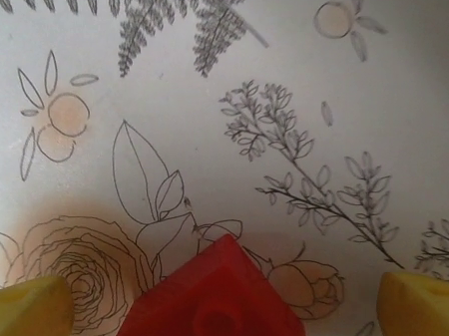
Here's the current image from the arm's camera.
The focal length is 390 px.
1. The red lego at 213,319 is how far from the camera? No need to be exact.
3 inches.
